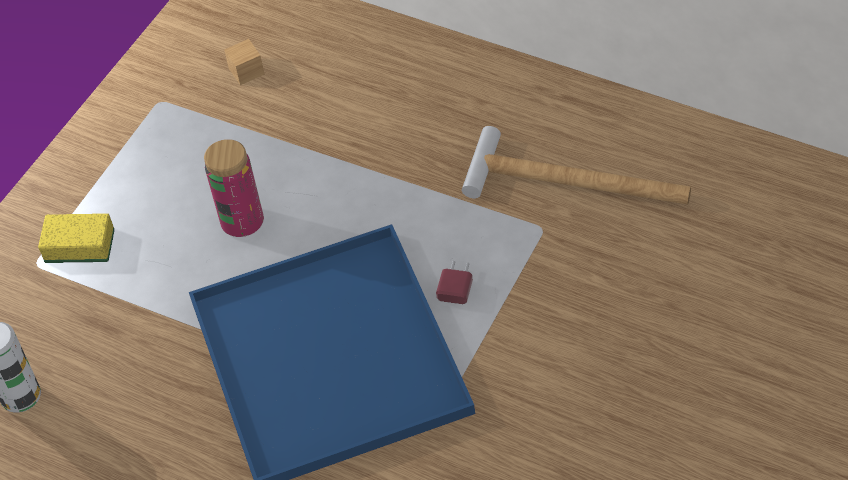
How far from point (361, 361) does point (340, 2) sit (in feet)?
2.163

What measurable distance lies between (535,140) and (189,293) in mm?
528

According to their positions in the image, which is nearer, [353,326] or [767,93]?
[353,326]

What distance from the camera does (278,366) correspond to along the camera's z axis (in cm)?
226.7

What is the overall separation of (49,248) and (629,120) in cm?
81.7

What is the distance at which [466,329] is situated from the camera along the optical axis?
2281 millimetres

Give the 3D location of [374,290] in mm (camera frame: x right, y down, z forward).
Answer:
(-65, 66, 2328)

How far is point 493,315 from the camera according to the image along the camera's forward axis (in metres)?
2.291

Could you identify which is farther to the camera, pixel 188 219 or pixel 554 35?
pixel 554 35

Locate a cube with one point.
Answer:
(244, 61)

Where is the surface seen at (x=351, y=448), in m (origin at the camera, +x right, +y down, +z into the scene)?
(-0.089, 0.255, 2.162)

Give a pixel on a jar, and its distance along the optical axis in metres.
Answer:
(233, 188), 2.320 metres

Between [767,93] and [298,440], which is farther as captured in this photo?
[767,93]

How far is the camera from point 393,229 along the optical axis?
7.760 feet

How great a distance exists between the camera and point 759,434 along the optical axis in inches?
84.63

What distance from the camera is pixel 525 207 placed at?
239.7cm

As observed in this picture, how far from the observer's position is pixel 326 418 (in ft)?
7.257

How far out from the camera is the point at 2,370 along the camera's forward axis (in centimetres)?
218.2

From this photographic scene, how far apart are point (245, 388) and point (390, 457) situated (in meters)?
0.216
